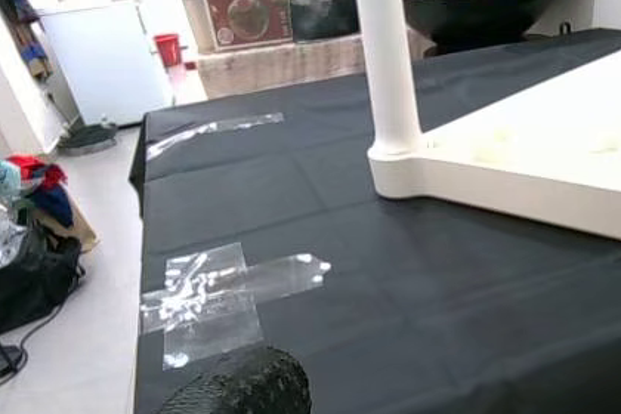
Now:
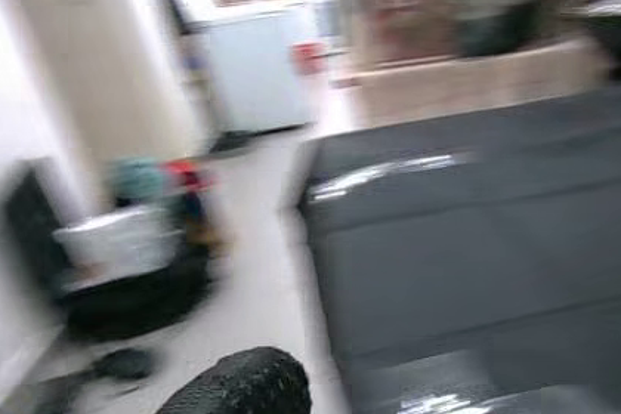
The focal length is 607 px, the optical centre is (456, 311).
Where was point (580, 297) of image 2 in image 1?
[327, 205]
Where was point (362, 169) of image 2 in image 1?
[182, 133]
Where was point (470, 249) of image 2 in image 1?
[259, 183]
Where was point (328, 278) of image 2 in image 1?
[144, 212]
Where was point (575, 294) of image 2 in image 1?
[325, 203]
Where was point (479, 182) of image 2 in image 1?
[280, 138]
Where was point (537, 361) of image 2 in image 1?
[284, 243]
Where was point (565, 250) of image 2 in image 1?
[328, 178]
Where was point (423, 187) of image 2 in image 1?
[233, 144]
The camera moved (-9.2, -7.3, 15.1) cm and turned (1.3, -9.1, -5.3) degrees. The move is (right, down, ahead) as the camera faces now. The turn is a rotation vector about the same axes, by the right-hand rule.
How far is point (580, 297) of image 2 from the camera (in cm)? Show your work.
Same point in image 1: (327, 205)
Lens distortion: small
Without the rotation = (327, 205) rotated by (-1.3, 9.1, 5.3) degrees = (435, 214)
Parallax in x = 435 - 580 = -145 px
Pixels from centre = 435 - 456 = -21 px
Depth = (focal length × move right - pixels from centre × move ahead) / parallax = (607 × (-9.2) - (-21) × 15.1) / (-145) = (-5584.4 - (-317.1)) / (-145) = -5267.3 / (-145) = 36.3 cm
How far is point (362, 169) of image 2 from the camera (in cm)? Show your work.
Same point in image 1: (182, 133)
Lens distortion: small
Without the rotation = (182, 133) rotated by (-1.3, 9.1, 5.3) degrees = (308, 138)
Parallax in x = 308 - 362 = -54 px
Pixels from centre = 308 - 456 = -148 px
Depth = (focal length × move right - pixels from centre × move ahead) / parallax = (607 × (-9.2) - (-148) × 15.1) / (-54) = (-5584.4 - (-2234.8)) / (-54) = -3349.6 / (-54) = 62.0 cm
